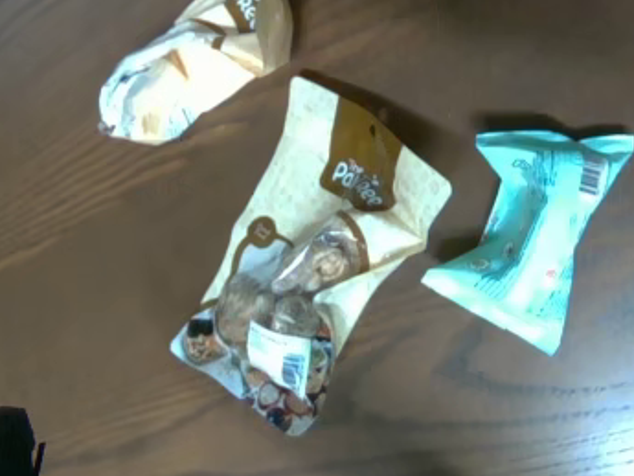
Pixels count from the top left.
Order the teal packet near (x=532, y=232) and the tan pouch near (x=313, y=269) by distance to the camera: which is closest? The teal packet.
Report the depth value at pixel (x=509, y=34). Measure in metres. ~0.365 metres.
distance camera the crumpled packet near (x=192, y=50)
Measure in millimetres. ~410 millimetres.
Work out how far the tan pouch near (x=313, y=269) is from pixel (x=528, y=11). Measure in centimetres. ~20.7 centimetres.
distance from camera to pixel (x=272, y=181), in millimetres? ~436 millimetres.
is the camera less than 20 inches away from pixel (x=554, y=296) Yes.
